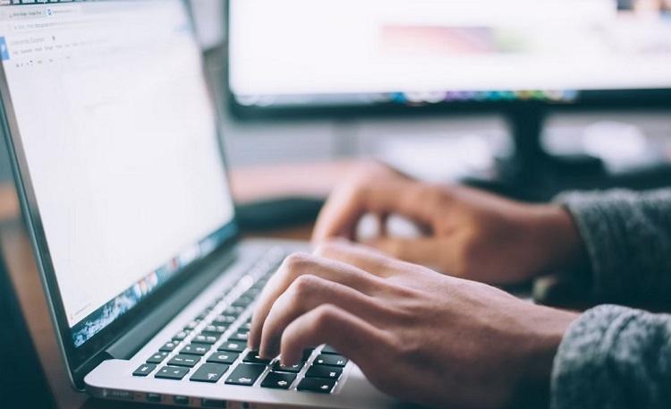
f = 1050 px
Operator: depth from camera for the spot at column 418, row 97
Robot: Roughly 1002 mm.
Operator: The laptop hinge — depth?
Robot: Roughly 707 mm.
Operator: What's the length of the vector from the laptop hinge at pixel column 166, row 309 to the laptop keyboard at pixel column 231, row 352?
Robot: Roughly 90 mm.
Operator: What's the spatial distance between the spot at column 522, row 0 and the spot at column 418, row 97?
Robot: Roughly 132 mm.
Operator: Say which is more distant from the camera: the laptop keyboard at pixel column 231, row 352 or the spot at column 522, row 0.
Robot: The spot at column 522, row 0.
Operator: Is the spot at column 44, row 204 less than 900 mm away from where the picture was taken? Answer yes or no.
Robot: Yes.
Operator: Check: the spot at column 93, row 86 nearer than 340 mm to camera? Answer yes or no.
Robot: No.
